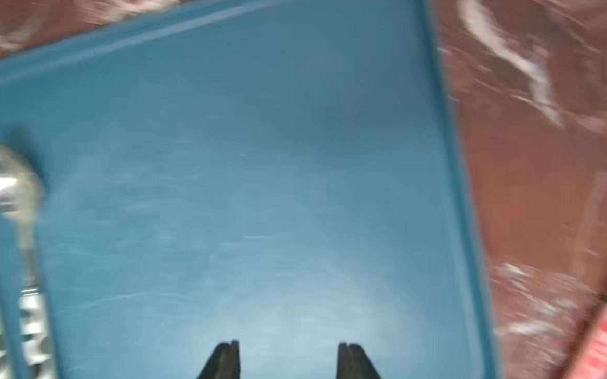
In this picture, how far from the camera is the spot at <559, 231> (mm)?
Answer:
216
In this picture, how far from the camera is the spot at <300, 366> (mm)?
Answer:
232
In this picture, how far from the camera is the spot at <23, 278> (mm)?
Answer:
249
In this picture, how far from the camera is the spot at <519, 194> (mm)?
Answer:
216
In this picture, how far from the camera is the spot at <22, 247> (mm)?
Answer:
248
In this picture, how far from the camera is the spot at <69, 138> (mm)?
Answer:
239
